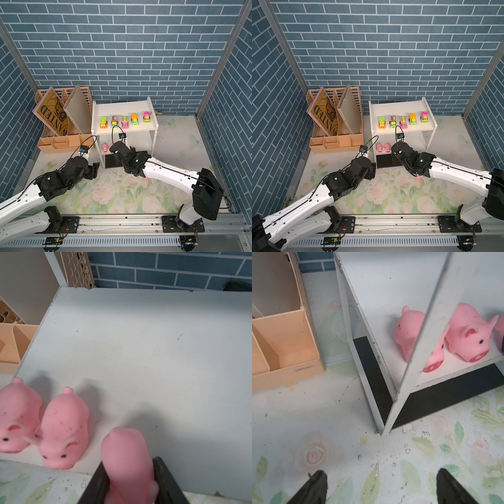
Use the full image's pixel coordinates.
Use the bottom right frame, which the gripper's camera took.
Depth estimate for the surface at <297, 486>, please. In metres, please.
0.233
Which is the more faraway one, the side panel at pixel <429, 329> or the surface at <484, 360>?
surface at <484, 360>
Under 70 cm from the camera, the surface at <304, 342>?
yes
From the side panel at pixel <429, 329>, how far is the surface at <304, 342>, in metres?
0.299
